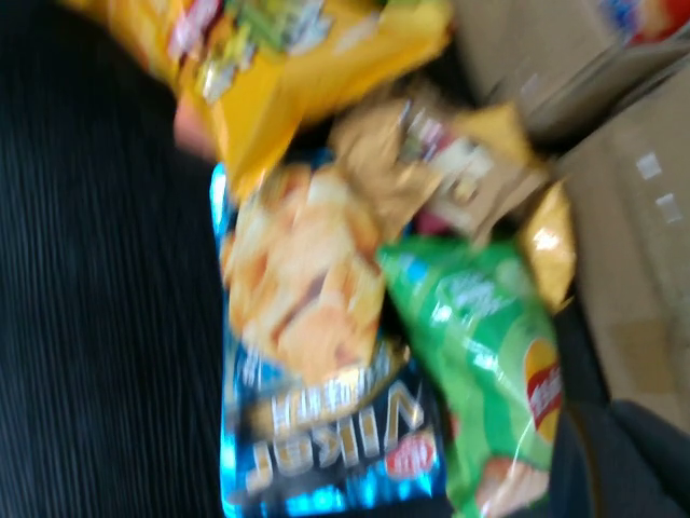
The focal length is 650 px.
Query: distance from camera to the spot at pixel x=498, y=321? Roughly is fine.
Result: Roughly 38 cm.
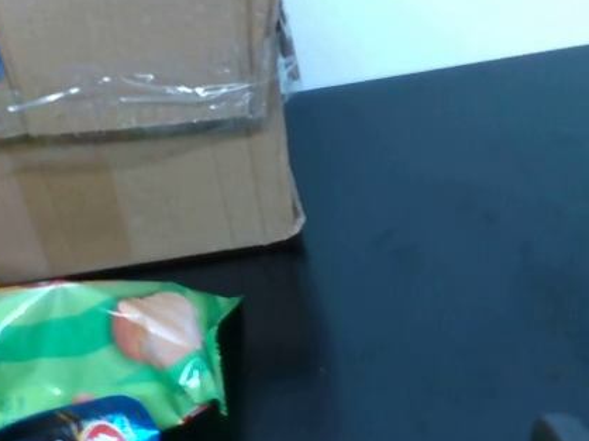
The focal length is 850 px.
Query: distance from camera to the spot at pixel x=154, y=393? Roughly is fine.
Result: Roughly 34 cm.
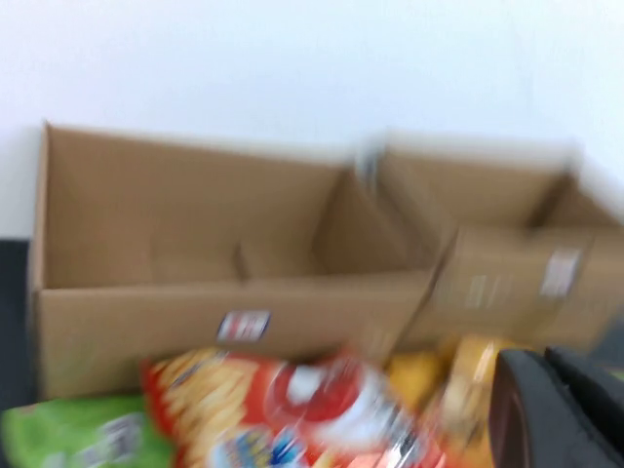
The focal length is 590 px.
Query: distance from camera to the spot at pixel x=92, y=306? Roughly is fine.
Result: Roughly 37 cm.
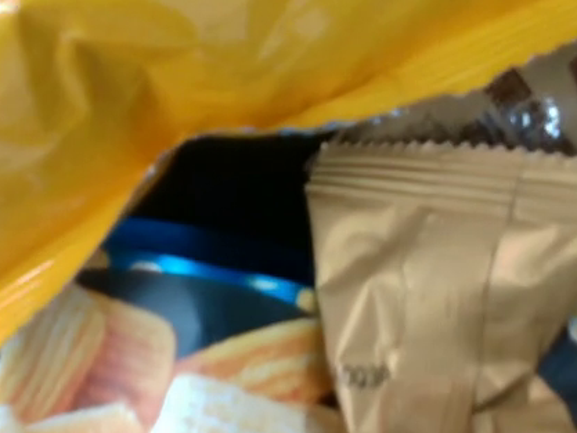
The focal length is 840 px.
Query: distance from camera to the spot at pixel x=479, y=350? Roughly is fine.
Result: Roughly 15 cm.
